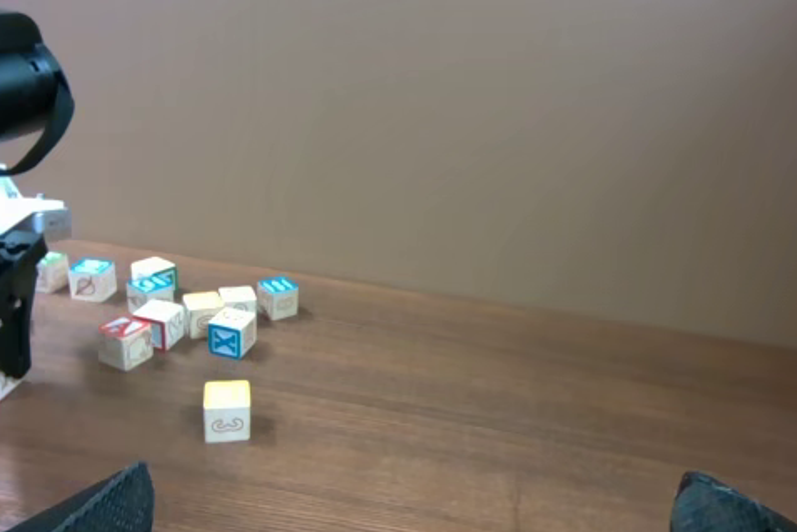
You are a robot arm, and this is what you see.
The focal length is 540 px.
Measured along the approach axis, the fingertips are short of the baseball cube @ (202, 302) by 36.2cm.
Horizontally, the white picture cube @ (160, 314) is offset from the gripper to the left.
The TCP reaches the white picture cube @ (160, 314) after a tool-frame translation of 21.3cm to the left, 12.8cm down and 33.1cm forward.
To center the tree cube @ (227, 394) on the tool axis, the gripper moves 12.8cm to the left and 14.0cm down.
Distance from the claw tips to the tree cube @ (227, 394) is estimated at 30.1cm.
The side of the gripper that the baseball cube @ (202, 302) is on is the left.
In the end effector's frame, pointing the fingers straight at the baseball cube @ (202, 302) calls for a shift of 19.0cm to the left and 13.1cm down.
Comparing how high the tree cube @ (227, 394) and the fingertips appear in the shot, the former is higher.
